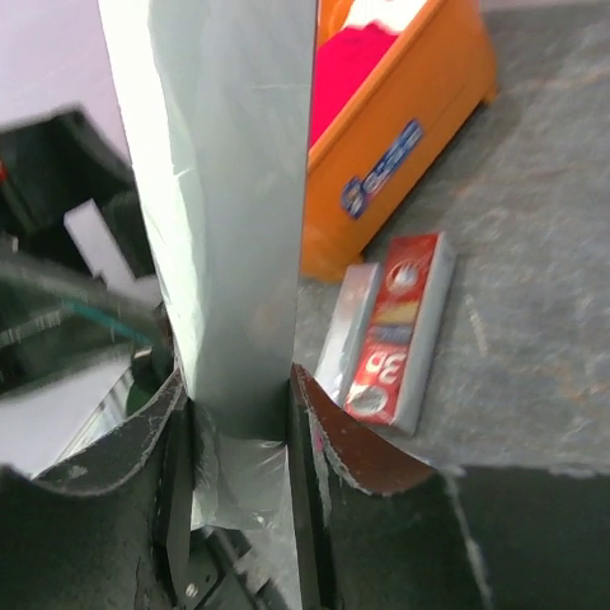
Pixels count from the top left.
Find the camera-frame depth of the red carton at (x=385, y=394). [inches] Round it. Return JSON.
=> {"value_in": 18}
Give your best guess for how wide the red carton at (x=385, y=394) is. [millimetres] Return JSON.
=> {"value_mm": 64}
